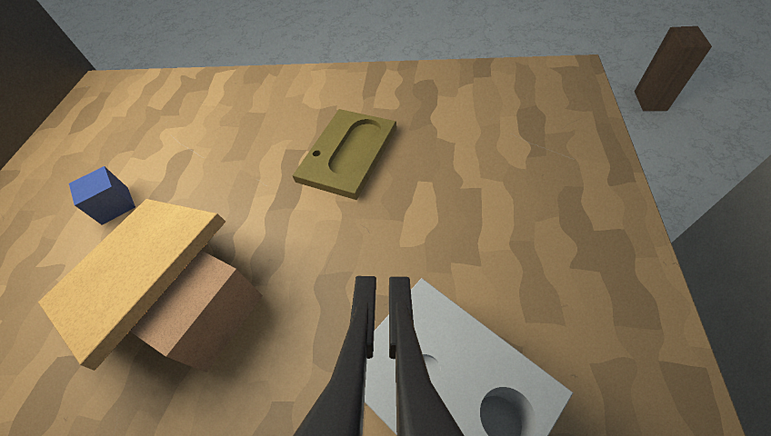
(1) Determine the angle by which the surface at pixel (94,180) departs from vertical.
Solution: Roughly 90°
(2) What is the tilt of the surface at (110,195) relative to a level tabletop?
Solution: Roughly 90°
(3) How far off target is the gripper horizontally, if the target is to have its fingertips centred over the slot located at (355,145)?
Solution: Roughly 22 cm
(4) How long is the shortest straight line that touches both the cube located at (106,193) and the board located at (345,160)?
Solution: Roughly 17 cm
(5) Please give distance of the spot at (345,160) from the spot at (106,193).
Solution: Roughly 24 cm
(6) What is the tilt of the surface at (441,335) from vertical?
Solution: Roughly 90°
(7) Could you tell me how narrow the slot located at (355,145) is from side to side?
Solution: Roughly 4 cm
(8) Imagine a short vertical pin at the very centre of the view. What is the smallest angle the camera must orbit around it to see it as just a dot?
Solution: Roughly 34°
